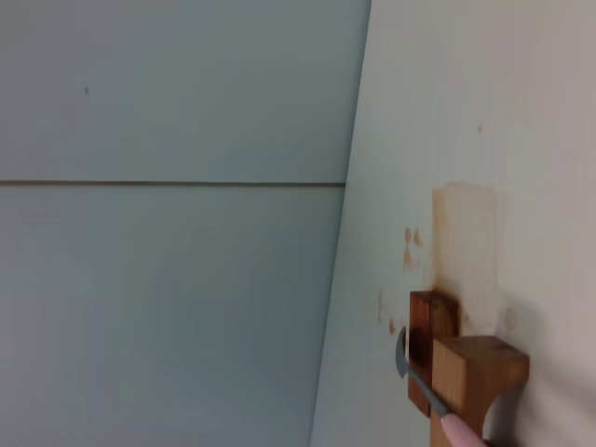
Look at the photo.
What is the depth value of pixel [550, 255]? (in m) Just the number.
0.224
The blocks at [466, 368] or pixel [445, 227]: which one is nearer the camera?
blocks at [466, 368]
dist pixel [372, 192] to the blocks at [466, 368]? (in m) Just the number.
0.230
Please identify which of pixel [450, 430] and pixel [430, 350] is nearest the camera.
pixel [450, 430]
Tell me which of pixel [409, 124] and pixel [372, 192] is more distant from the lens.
pixel [372, 192]
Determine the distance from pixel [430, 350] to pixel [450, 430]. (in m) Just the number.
0.072
